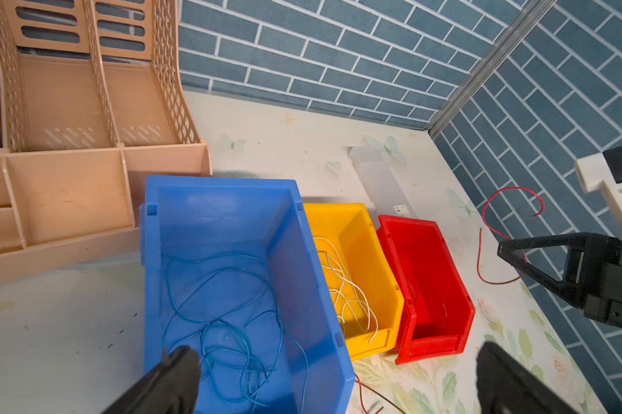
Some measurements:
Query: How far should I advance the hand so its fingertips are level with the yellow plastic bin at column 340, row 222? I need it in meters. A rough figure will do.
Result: It's 0.30 m.
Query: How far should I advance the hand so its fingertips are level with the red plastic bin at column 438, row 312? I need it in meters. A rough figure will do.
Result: It's 0.25 m.
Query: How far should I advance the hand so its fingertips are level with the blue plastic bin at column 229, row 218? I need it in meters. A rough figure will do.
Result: It's 0.22 m.
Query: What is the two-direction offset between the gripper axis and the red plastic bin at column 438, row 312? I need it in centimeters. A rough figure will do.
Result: It's 16 cm right and 27 cm down.
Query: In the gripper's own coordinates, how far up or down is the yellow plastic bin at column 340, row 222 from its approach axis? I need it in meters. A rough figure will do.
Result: The gripper should go 0.15 m down.
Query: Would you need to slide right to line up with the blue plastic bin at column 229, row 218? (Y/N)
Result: N
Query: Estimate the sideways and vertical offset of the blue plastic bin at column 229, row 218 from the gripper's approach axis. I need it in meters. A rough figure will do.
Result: You'd move 0.12 m left and 0.10 m down.
